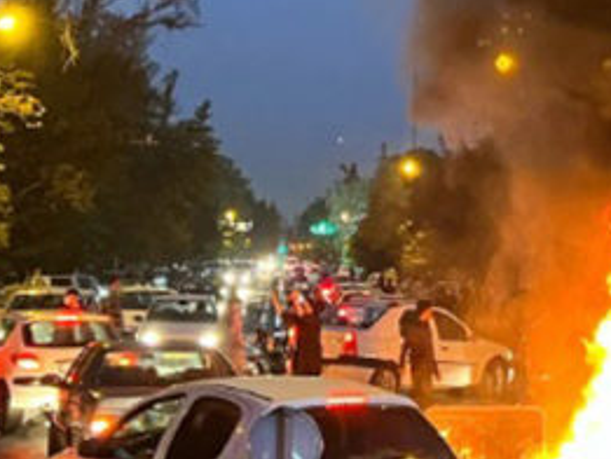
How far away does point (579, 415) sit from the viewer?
13.8 metres

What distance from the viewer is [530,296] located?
78.4 ft

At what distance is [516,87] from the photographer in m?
23.0

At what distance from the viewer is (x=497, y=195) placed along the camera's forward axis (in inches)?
1008

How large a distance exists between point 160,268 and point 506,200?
51.2 m

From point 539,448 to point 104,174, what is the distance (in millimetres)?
33848

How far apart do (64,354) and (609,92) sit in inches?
364

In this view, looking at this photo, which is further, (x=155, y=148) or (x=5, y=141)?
(x=155, y=148)

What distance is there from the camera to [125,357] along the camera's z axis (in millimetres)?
14412

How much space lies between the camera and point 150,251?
59.7 metres

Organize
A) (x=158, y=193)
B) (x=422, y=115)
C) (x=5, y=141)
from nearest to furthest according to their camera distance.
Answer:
(x=422, y=115) < (x=5, y=141) < (x=158, y=193)

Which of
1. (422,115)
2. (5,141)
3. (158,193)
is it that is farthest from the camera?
(158,193)

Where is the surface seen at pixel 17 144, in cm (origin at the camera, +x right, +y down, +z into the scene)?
(-774, -231, 4088)

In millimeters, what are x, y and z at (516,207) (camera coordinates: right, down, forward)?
(3434, -362, 23912)

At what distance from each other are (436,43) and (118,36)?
65.7ft

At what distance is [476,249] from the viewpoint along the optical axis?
3032 cm

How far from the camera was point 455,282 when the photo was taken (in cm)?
3551

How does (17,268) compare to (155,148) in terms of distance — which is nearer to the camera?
(17,268)

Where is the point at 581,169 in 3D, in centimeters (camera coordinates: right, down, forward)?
(431, -93, 2283)

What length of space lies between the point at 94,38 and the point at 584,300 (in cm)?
2620

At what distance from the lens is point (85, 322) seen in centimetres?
1935

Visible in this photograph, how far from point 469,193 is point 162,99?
33.8 meters
